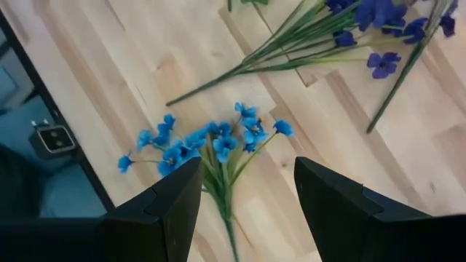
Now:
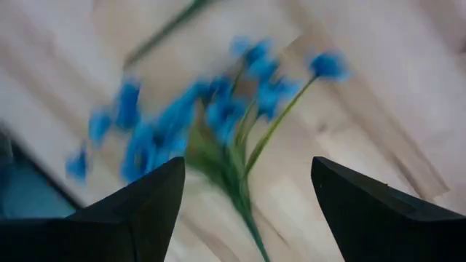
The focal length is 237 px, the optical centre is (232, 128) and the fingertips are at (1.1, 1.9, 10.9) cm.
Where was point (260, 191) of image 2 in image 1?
[239, 204]
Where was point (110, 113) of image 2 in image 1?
[151, 134]
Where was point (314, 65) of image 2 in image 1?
[275, 126]
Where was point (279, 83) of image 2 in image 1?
[256, 132]
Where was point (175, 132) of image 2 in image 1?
[194, 150]
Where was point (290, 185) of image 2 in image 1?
[260, 202]
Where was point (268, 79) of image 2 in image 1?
[252, 129]
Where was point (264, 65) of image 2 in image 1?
[252, 120]
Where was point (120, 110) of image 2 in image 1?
[160, 133]
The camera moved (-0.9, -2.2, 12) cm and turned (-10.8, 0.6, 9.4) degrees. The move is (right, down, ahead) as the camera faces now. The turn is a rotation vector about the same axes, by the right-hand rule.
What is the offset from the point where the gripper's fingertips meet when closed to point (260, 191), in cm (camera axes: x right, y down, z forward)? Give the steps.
In image 1: (239, 204)
Lens distortion: small
With the camera's turn undone = (239, 204) rotated by (10.8, -0.6, -9.4) degrees = (245, 155)
Disparity in y = 155 − 191 = -36 px
Pixels from centre = 155 − 128 = 27 px
Depth = (focal length × move down − pixels from centre × move ahead) ÷ disparity = (237 × (-2.2) − 27 × 12) ÷ (-36) = (-521.4 − 324) ÷ (-36) = -845.4 ÷ (-36) = 23.5 cm
Right of the camera = (x − centre x) × depth ÷ focal length = (260 − 232) × 23.5 ÷ 237 = 2.8 cm
Down from the camera = (y − centre y) × depth ÷ focal length = (191 − 128) × 23.5 ÷ 237 = 6.2 cm
From the fingertips = (right, down, depth) − fingertips = (2.8, 6.2, 23.5) − (1.1, 1.9, 10.9) = (1.7, 4.3, 12.6) cm
Between the fingers? no
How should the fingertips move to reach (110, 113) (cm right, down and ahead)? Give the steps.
In image 1: (151, 134)
Lens distortion: small
With the camera's turn undone = (151, 134) rotated by (10.8, -0.6, -9.4) degrees = (146, 103)
Disparity in x = 146 − 110 = 36 px
Pixels from centre = 146 − 232 = -86 px
Depth = (focal length × move right − pixels from centre × move ahead) ÷ disparity = (237 × (-0.9) − (-86) × 12) ÷ 36 = (-213.3 − (-1032)) ÷ 36 = 818.7 ÷ 36 = 22.7 cm
Right of the camera = (x − centre x) × depth ÷ focal length = (110 − 232) × 22.7 ÷ 237 = -11.7 cm
Down from the camera = (y − centre y) × depth ÷ focal length = (113 − 128) × 22.7 ÷ 237 = -1.4 cm
From the fingertips = (right, down, depth) − fingertips = (-11.7, -1.4, 22.7) − (1.1, 1.9, 10.9) = (-12.8, -3.3, 11.8) cm
Between the fingers? no
